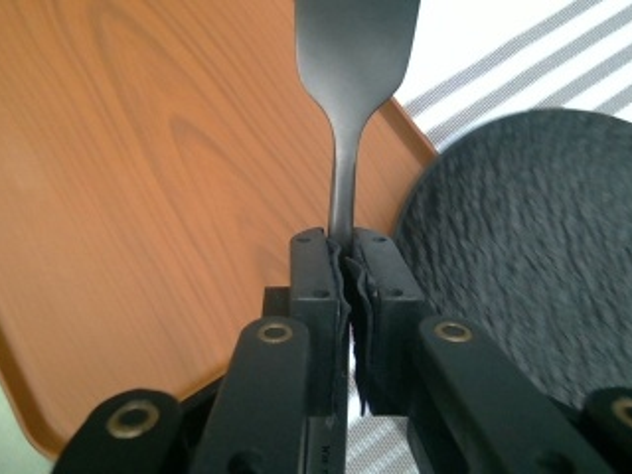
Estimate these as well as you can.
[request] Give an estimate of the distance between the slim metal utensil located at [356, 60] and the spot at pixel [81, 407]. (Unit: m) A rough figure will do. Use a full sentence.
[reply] Taking depth into account, the slim metal utensil located at [356, 60] and the spot at pixel [81, 407] are 0.23 m apart.
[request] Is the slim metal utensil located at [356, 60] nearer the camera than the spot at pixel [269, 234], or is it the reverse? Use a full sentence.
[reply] Of the slim metal utensil located at [356, 60] and the spot at pixel [269, 234], nearest the camera position is the slim metal utensil located at [356, 60].
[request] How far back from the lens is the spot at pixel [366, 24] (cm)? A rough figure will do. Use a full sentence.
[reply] The camera is separated from the spot at pixel [366, 24] by 9 cm.
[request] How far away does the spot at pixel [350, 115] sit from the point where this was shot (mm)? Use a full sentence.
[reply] From the viewpoint of this photo, the spot at pixel [350, 115] is 96 mm away.
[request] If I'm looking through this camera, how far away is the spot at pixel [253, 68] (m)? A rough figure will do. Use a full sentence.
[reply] From where the picture was taken, the spot at pixel [253, 68] is about 0.28 m away.
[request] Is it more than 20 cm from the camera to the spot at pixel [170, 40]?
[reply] Yes
